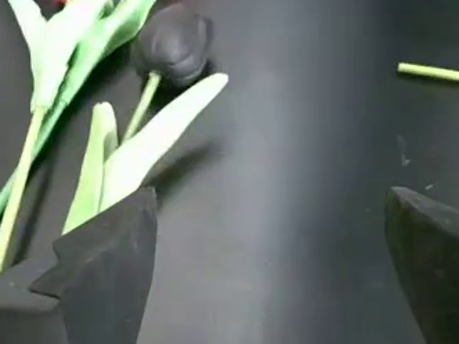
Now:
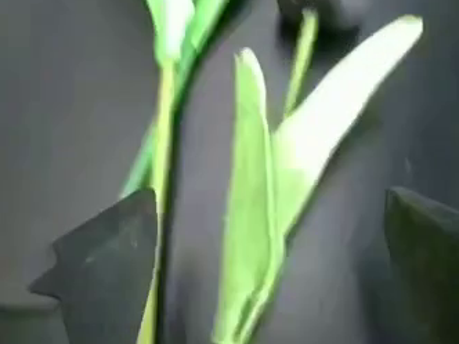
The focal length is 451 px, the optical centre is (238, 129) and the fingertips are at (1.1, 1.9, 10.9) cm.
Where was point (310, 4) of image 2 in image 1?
[153, 67]
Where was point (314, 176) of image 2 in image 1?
[134, 188]
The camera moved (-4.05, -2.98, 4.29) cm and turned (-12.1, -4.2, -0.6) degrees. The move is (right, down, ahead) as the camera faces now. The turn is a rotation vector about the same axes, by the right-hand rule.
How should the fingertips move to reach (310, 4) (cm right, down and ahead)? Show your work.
Match in image 1: (153, 67)
Lens distortion: small
Corrected for the turn = (153, 67) rotated by (12.1, 4.2, 0.6) degrees = (185, -34)
Parallax in x = 185 − 310 = -125 px
Pixels from centre = 185 − 238 = -53 px
Depth = (focal length × move right − pixels from centre × move ahead) ÷ parallax = (451 × (-4.05) − (-53) × 4.29) ÷ (-125) = (-1826.55 − (-227.37)) ÷ (-125) = -1599.18 ÷ (-125) = 12.8 cm
Right of the camera = (x − centre x) × depth ÷ focal length = (310 − 238) × 12.8 ÷ 451 = 2.0 cm
Down from the camera = (y − centre y) × depth ÷ focal length = (4 − 129) × 12.8 ÷ 451 = -3.5 cm
From the fingertips = (right, down, depth) − fingertips = (2.0, -3.5, 12.8) − (1.1, 1.9, 10.9) = (0.9, -5.4, 1.9) cm
Would the fingertips close on that exact spot? no
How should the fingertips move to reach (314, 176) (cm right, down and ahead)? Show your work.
Match in image 1: (134, 188)
Lens distortion: small
Corrected for the turn = (134, 188) rotated by (12.1, 4.2, 0.6) degrees = (169, 91)
Parallax in x = 169 − 314 = -145 px
Pixels from centre = 169 − 238 = -69 px
Depth = (focal length × move right − pixels from centre × move ahead) ÷ parallax = (451 × (-4.05) − (-69) × 4.29) ÷ (-145) = (-1826.55 − (-296.01)) ÷ (-145) = -1530.54 ÷ (-145) = 10.6 cm
Right of the camera = (x − centre x) × depth ÷ focal length = (314 − 238) × 10.6 ÷ 451 = 1.8 cm
Down from the camera = (y − centre y) × depth ÷ focal length = (176 − 129) × 10.6 ÷ 451 = 1.1 cm
From the fingertips = (right, down, depth) − fingertips = (1.8, 1.1, 10.6) − (1.1, 1.9, 10.9) = (0.7, -0.8, -0.3) cm
Would the fingertips close on that exact spot? yes
